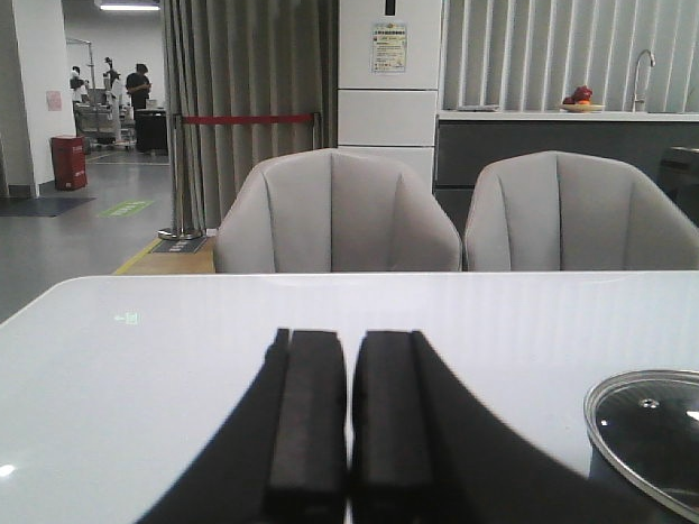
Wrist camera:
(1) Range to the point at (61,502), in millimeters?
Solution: About 394 mm from the camera.
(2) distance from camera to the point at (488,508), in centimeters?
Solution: It's 6.5 cm away.
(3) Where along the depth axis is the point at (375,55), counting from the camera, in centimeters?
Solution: That's 301.2 cm.
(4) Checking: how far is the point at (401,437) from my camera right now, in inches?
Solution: Somewhere near 3.4 in.
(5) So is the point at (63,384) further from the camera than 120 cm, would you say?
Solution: nope
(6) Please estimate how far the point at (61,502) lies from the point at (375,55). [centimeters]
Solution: Roughly 294.7 cm.
